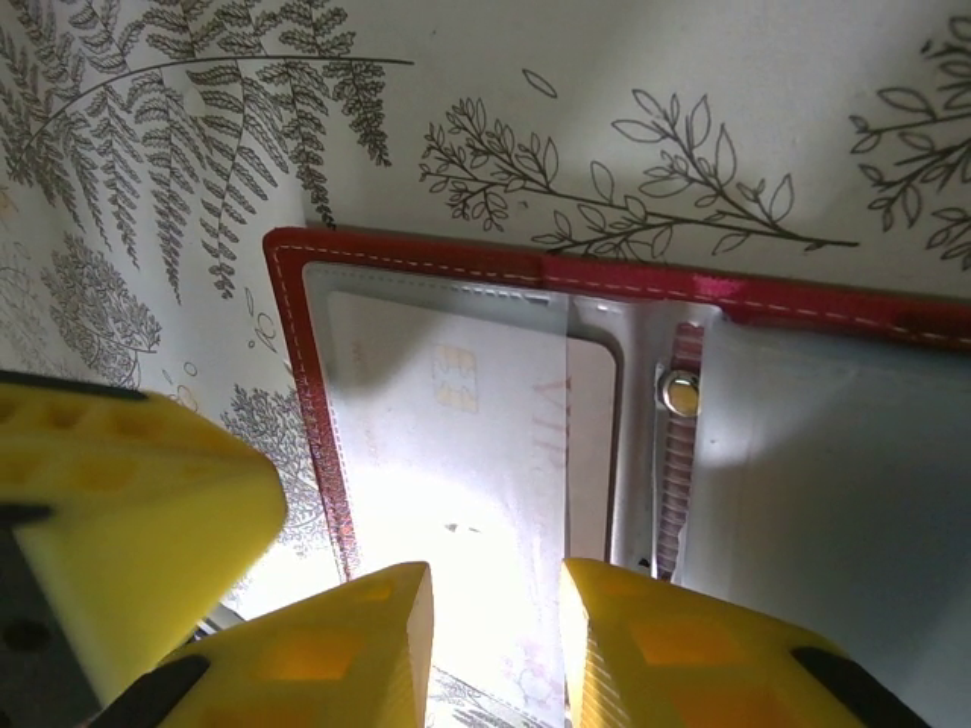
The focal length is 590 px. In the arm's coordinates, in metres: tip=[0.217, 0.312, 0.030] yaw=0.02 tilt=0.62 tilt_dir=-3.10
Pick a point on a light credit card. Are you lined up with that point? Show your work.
Light credit card: at (455, 455)
Going straight down, the gripper lands at: (543, 537)
Offset right in the picture ~ -0.019 m
Offset up in the picture ~ 0.010 m
Picture right, in the arm's axes = (cos(yaw), sin(yaw)) = (cos(0.02), sin(0.02)) = (1.000, 0.020)
Picture up, in the arm's axes = (-sin(yaw), cos(yaw)) = (-0.020, 1.000)
Move = offset right * picture right + offset up * picture up = -0.019 * (1.000, 0.020) + 0.010 * (-0.020, 1.000) = (-0.019, 0.010) m
Goal = tip + move = (0.217, 0.312) + (-0.019, 0.010) = (0.198, 0.322) m
Length of the move = sqrt((-0.019)**2 + 0.010**2) = 0.021 m
Lined up (within 0.02 m)? 0.021 >= 0.02, so no
